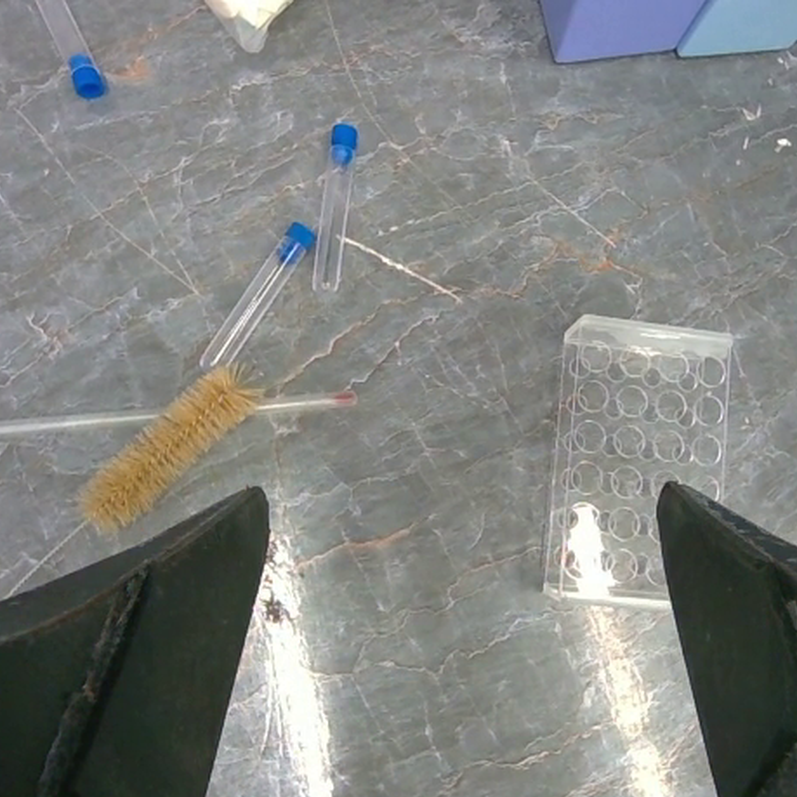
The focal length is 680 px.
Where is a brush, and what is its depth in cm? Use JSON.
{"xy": [219, 400], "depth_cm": 30.4}
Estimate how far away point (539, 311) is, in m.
0.35
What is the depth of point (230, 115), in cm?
34.3
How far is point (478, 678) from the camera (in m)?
0.32
